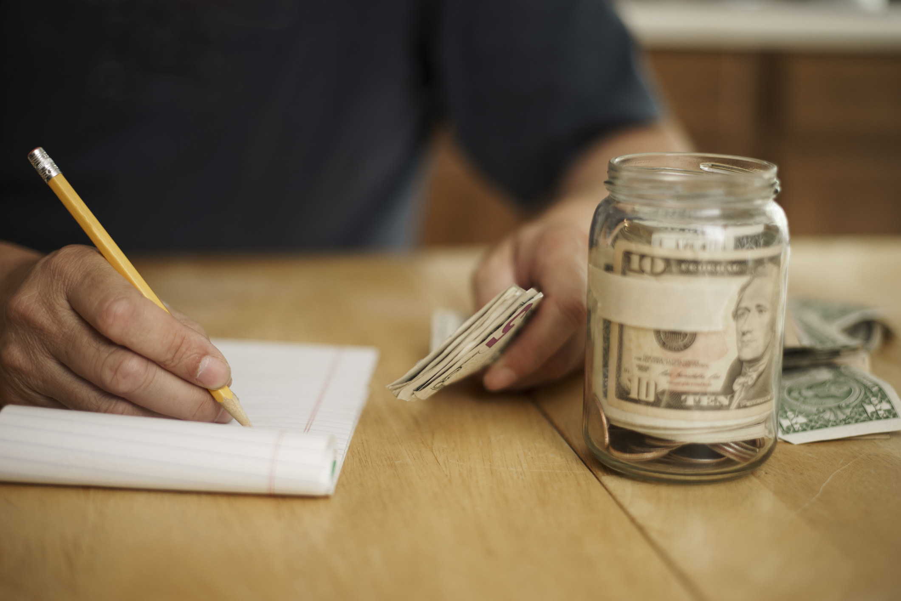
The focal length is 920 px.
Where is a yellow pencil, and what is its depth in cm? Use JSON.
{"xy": [114, 252], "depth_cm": 42.8}
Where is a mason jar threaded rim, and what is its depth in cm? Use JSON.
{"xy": [690, 179], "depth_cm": 36.6}
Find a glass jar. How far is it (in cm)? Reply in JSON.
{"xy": [686, 317], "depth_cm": 36.3}
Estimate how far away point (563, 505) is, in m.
0.385
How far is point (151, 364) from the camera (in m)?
0.411
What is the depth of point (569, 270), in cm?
48.2
